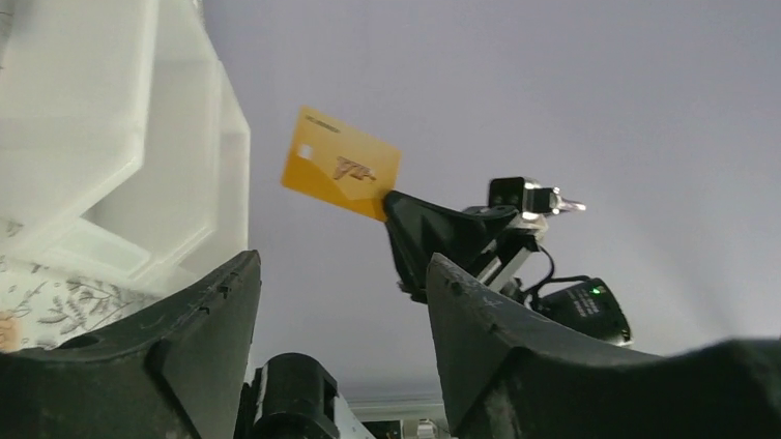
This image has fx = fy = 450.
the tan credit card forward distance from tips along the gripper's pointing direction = 5.3 inches.
